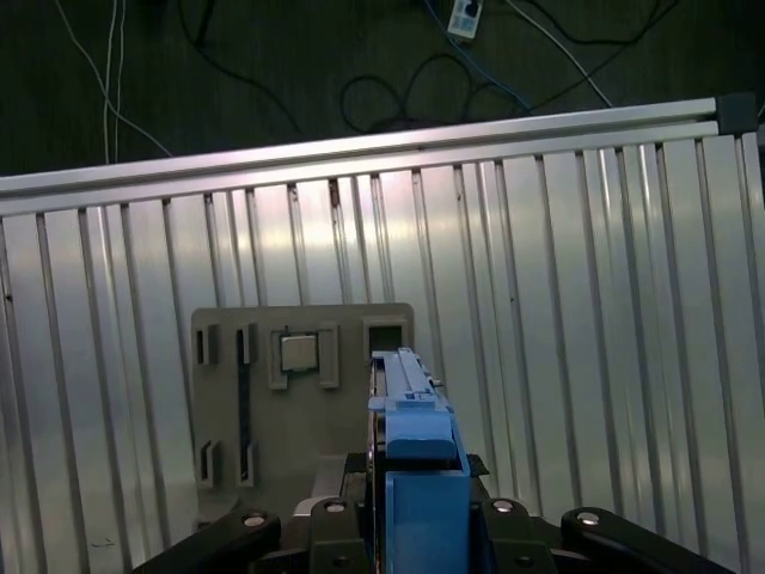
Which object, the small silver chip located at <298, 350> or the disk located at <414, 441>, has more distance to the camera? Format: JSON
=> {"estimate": "small silver chip"}
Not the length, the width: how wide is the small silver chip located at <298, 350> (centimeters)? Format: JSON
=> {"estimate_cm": 3.3}
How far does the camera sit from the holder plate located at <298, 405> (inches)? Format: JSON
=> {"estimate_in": 17.5}
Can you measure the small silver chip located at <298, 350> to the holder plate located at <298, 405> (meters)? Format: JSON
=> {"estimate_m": 0.054}
